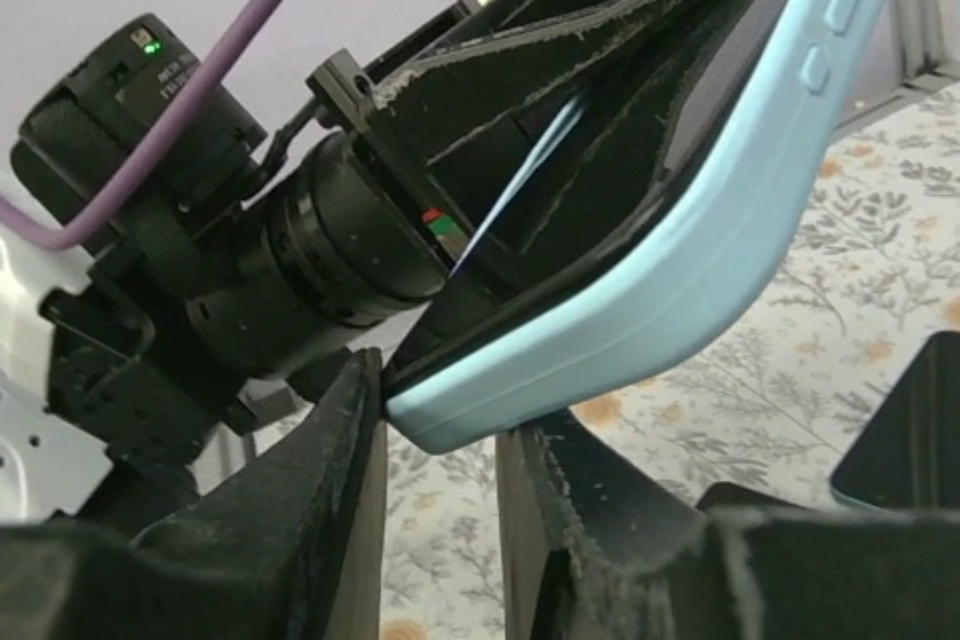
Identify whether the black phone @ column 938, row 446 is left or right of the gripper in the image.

right

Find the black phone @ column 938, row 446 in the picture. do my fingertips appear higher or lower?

higher

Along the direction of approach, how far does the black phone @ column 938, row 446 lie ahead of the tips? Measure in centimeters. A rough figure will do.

about 13 cm

